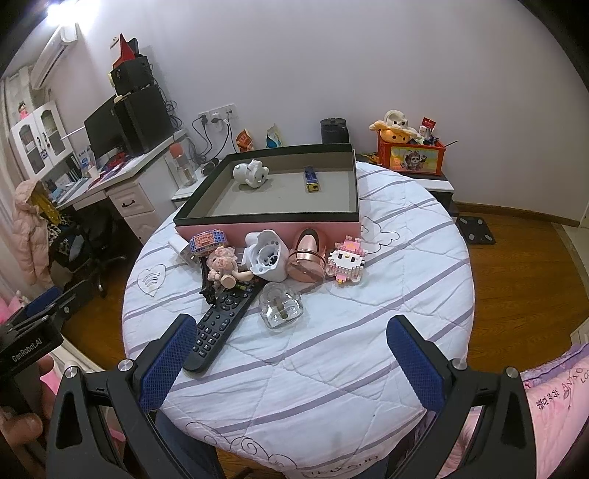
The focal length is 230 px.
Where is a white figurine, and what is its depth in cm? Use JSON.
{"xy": [250, 172], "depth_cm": 41.9}
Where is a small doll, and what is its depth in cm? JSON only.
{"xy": [222, 267], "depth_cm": 25.5}
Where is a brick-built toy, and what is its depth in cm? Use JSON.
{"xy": [208, 241], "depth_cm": 28.4}
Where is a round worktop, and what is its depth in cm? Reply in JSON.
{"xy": [368, 332], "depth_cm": 21.5}
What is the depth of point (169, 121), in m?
1.063
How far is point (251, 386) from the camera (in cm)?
19.5
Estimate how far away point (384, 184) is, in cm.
38.3
